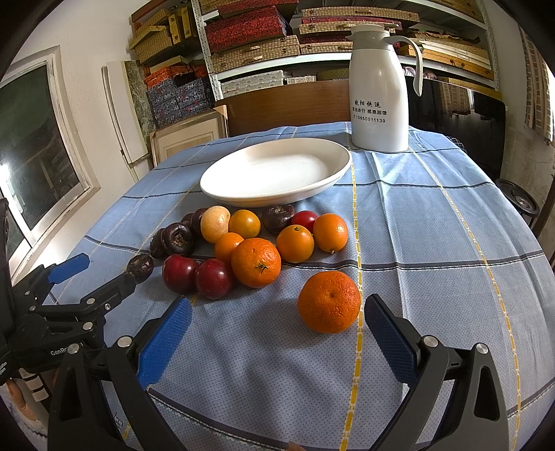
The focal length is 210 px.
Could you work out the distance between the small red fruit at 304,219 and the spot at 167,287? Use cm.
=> 16.3 centimeters or so.
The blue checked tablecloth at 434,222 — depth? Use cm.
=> Maybe 21.5 centimeters.
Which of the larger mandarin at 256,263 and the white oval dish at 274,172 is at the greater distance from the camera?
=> The white oval dish lies farther out.
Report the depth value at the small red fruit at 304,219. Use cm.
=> Depth: 23.1 centimeters.
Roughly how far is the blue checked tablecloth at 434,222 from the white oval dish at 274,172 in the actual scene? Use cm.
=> Roughly 27.6 centimeters.
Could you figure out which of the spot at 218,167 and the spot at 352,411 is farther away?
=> The spot at 218,167 lies farther out.
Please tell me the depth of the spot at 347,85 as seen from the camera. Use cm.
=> Approximately 92.3 centimeters.
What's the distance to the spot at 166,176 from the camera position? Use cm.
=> 52.3 centimeters, roughly.
